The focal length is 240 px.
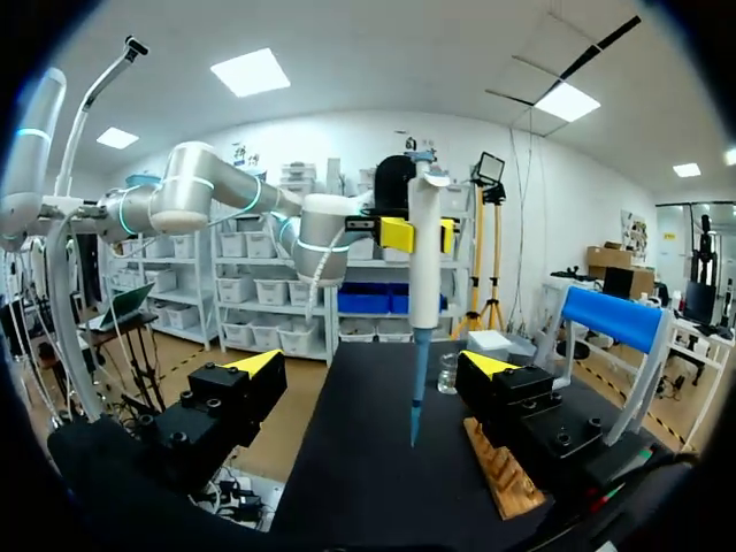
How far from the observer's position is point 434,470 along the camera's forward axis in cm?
27.3

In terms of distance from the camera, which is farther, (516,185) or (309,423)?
(516,185)

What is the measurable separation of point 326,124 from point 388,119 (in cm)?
69.4

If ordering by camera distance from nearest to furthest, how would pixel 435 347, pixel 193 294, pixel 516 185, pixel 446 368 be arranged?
pixel 446 368 → pixel 435 347 → pixel 193 294 → pixel 516 185

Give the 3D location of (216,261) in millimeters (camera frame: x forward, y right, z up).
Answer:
(1969, -1488, 74)

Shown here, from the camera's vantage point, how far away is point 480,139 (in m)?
2.321

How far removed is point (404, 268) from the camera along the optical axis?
2.488m

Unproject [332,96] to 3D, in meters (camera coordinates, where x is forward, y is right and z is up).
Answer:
(2.022, -0.415, 1.793)

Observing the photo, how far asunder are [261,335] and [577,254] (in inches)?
153.15

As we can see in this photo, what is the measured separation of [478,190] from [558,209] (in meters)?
1.629

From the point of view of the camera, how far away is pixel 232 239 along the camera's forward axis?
1.982 metres

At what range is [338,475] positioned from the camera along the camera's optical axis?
266 mm

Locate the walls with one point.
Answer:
(574, 161)

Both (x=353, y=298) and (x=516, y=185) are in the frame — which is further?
(x=516, y=185)

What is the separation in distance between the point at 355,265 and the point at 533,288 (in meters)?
2.137

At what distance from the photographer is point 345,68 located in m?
1.571

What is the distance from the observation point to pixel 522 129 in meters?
2.262

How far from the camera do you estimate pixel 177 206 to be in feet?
1.096
